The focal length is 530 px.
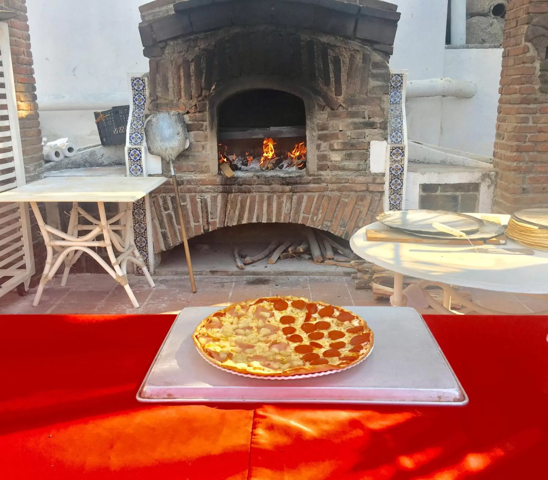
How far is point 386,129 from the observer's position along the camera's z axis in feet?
14.0

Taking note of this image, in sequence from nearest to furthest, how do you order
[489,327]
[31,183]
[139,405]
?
[139,405] → [489,327] → [31,183]

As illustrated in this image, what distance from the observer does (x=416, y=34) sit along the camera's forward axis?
6.07 metres

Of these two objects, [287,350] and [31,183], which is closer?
[287,350]

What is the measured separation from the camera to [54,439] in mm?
1109

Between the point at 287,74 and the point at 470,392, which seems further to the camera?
the point at 287,74

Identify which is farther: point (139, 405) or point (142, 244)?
point (142, 244)

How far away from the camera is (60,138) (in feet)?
21.4

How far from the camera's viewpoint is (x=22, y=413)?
47.1 inches

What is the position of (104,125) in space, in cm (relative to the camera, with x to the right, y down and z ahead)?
(-163, -110, 512)

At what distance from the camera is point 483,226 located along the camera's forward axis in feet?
7.78

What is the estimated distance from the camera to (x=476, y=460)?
3.40 ft

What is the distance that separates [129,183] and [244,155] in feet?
4.26

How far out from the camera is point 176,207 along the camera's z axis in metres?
4.48

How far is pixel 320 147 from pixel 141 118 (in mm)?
1486

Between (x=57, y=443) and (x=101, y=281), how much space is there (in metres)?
3.55

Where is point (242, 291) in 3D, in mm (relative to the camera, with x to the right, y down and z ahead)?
(-252, 405, 4211)

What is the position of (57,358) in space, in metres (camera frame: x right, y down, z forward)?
(-0.58, 0.32, 1.42)

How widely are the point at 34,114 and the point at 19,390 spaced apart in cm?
364

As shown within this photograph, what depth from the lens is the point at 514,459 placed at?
3.40 ft

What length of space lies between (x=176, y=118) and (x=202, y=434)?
3.48 m

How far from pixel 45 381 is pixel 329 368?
708 mm

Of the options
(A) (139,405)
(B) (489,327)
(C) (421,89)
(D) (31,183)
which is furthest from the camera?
(C) (421,89)
